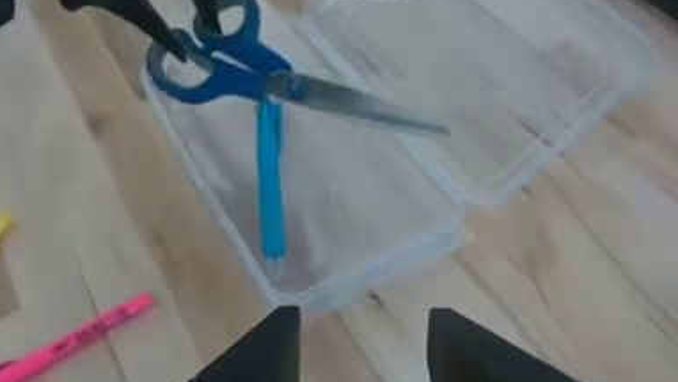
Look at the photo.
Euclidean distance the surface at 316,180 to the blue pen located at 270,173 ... 32 millimeters
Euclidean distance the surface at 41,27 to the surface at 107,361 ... 324 millimeters
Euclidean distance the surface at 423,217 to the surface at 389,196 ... 27 millimeters
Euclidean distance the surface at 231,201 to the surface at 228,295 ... 68 millimeters
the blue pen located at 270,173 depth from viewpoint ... 376 millimeters
